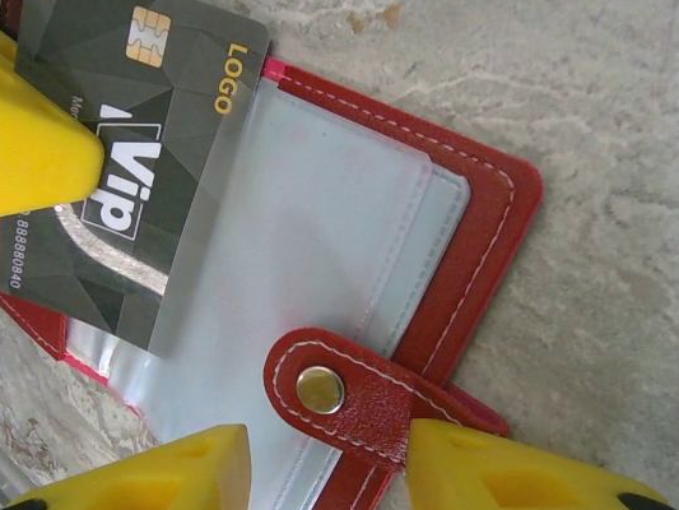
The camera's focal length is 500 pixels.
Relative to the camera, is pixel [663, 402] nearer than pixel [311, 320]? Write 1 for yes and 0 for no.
1
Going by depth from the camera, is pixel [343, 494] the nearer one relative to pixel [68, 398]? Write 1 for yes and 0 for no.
1
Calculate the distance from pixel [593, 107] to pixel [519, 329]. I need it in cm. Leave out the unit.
3.8
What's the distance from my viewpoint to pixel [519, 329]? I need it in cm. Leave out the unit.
8.7
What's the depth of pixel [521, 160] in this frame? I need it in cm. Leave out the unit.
8.3
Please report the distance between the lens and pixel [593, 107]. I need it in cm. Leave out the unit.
7.8
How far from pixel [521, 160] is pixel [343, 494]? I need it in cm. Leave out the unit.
7.6
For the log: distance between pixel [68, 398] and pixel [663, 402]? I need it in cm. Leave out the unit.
16.8
